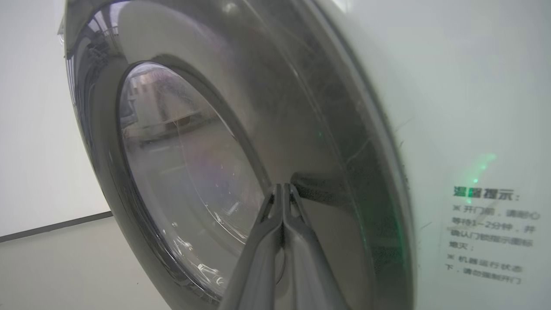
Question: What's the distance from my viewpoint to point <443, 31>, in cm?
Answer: 6.8 cm

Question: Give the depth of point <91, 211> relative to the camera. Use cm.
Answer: 164.4 cm

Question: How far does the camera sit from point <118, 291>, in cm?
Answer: 81.3 cm

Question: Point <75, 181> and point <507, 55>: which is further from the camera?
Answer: point <75, 181>

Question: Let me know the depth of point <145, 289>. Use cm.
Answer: 78.9 cm

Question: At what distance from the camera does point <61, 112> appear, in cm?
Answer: 145.6 cm

